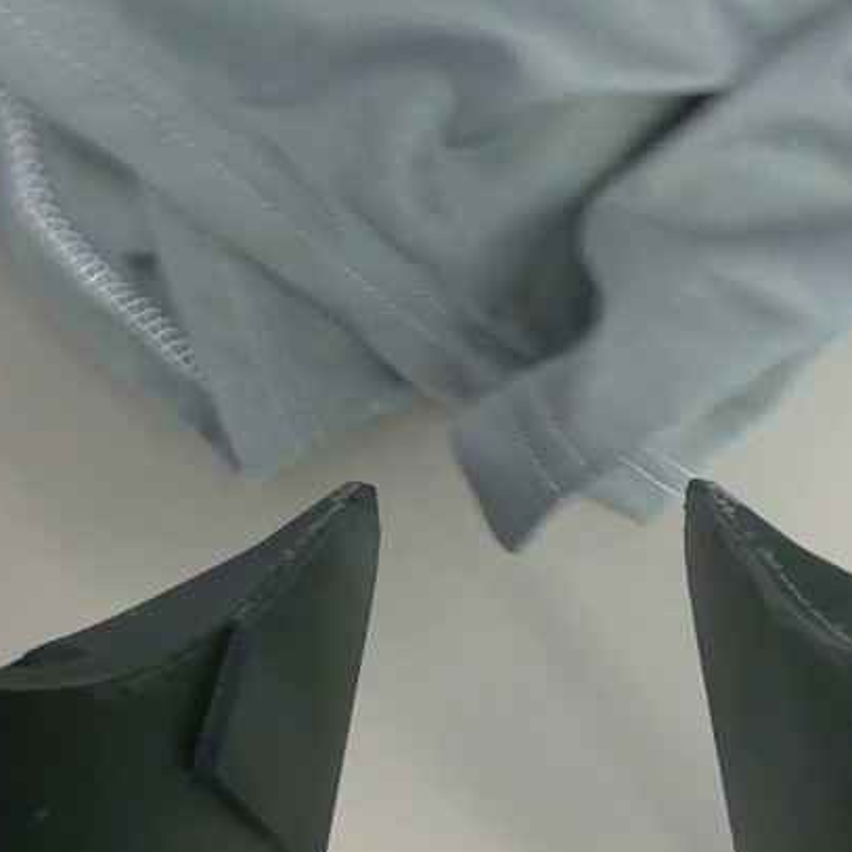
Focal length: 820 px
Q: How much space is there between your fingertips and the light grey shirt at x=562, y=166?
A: 3.5 in.
